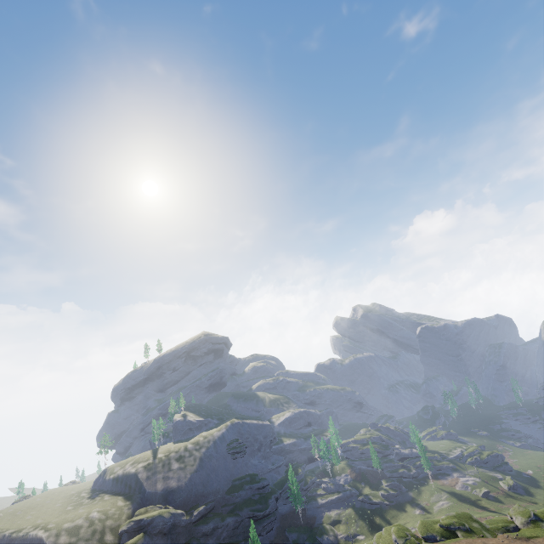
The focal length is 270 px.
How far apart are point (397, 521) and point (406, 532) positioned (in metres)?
45.8

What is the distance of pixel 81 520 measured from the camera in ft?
235

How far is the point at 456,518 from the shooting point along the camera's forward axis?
44688 mm

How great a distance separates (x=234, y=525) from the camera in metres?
77.4

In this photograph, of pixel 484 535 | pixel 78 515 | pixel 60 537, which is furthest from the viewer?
pixel 78 515

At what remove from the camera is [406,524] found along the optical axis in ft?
247

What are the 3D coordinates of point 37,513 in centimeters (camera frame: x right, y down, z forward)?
(-6828, 7051, 7931)

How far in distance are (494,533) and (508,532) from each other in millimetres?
2642

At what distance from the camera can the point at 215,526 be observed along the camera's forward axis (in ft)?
246

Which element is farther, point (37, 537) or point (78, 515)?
point (78, 515)

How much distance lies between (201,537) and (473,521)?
67.0 metres

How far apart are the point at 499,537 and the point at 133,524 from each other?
78.8 meters

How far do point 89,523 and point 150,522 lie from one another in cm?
1728

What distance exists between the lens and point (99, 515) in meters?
73.6

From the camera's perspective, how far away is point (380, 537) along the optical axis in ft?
153

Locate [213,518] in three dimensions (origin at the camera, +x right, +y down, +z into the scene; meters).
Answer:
(-16.35, 69.33, 76.38)

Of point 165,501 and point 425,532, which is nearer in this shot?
point 425,532

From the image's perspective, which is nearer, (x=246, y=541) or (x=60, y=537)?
(x=60, y=537)

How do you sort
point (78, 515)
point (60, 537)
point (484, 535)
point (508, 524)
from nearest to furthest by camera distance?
1. point (484, 535)
2. point (508, 524)
3. point (60, 537)
4. point (78, 515)

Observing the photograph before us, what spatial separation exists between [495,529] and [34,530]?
4051 inches

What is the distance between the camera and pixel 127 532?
67.9 meters

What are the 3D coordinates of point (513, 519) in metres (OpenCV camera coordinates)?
(40.48, 41.48, 45.53)

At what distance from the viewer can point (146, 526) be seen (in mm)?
68500
